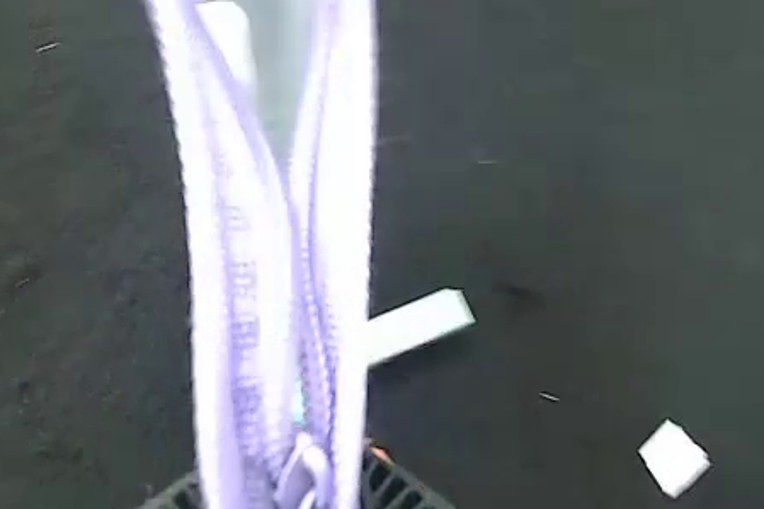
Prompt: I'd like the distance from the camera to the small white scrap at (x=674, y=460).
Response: 323 mm

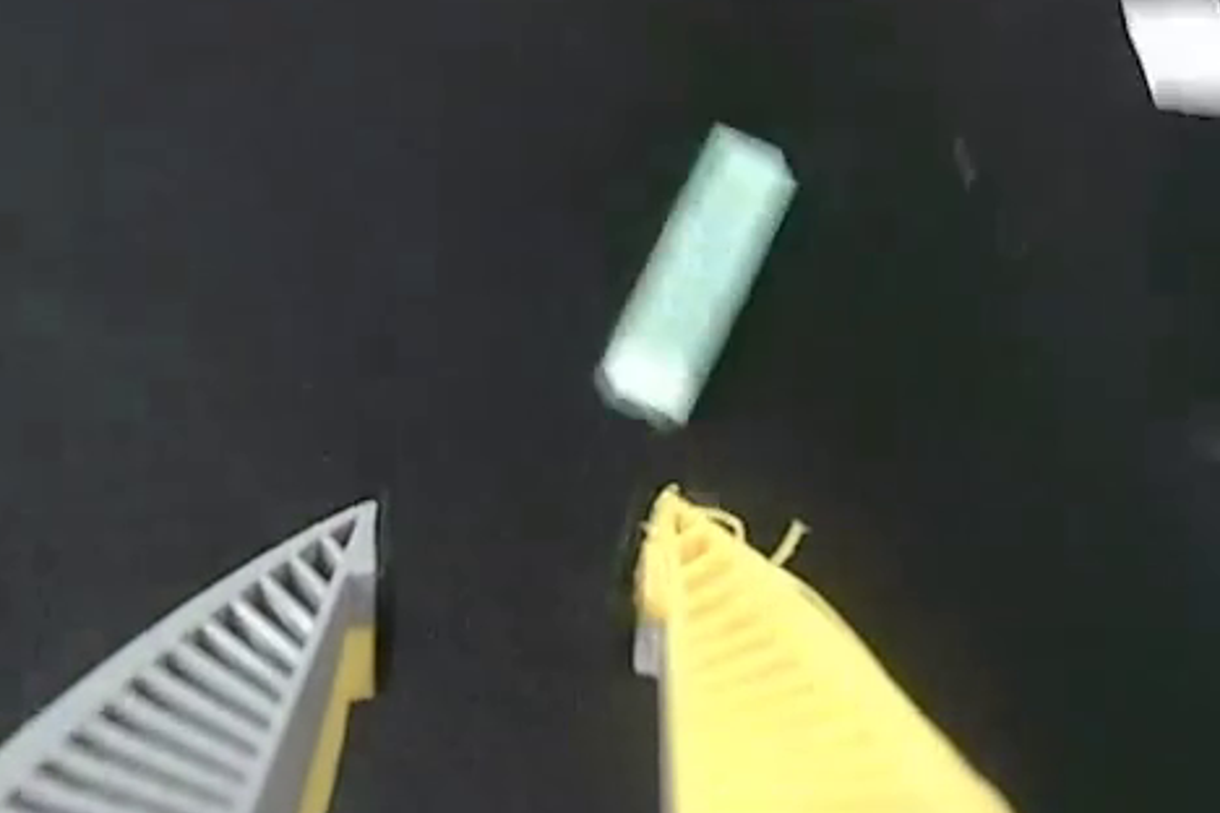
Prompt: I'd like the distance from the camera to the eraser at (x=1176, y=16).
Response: 252 mm

